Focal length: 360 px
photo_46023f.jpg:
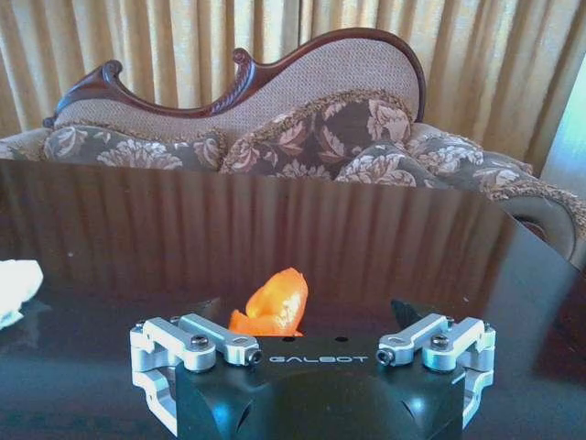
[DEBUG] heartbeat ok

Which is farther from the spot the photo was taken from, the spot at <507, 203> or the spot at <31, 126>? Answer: the spot at <31, 126>
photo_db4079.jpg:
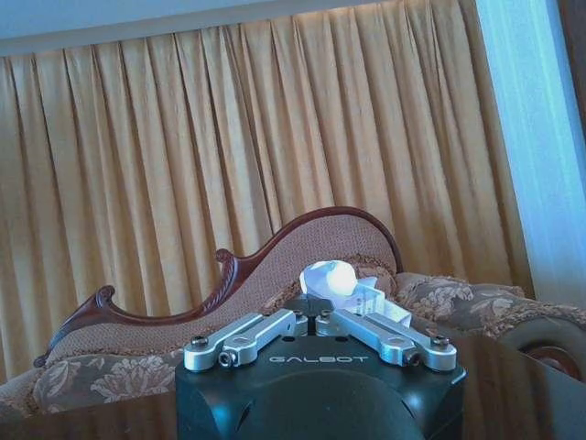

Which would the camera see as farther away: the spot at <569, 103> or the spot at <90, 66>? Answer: the spot at <90, 66>
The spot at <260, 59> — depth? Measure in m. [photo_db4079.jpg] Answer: roughly 2.22 m
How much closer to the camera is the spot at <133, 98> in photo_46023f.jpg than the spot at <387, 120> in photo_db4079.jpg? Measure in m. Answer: 0.67 m
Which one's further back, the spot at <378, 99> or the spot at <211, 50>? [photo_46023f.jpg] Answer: the spot at <211, 50>
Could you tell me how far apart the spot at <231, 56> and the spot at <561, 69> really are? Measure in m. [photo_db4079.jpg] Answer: roughly 1.68 m
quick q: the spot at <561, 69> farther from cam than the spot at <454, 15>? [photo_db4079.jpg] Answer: no
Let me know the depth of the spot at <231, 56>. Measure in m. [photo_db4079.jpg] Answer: roughly 2.19 m
